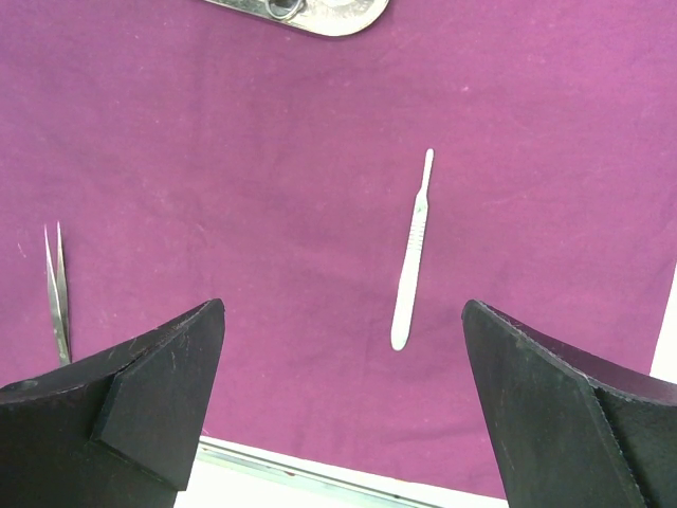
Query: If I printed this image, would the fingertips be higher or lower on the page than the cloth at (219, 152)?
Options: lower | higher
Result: lower
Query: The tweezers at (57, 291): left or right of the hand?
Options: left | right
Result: left
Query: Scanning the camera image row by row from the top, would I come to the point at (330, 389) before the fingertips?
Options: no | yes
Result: no
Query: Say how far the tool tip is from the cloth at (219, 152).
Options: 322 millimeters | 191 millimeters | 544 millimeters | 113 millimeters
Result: 191 millimeters
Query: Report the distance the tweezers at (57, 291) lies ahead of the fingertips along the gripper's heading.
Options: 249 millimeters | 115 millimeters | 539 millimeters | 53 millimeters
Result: 115 millimeters
